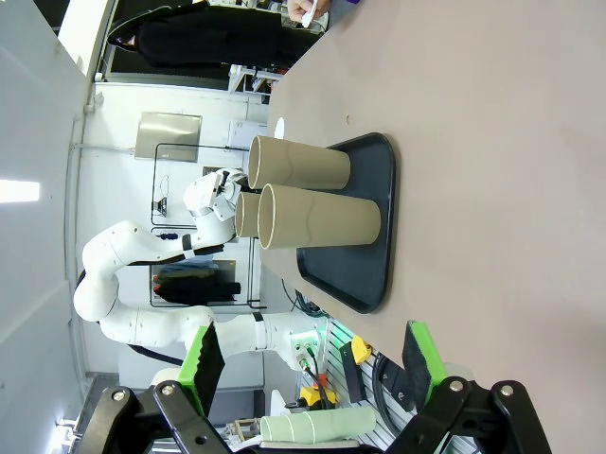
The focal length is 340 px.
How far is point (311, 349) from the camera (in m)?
0.961
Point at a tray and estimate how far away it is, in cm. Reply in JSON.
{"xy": [352, 273], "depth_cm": 54.5}
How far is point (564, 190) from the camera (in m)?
0.220
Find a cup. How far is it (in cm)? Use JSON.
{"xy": [278, 161], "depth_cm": 50.3}
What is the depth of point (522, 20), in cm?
23.7
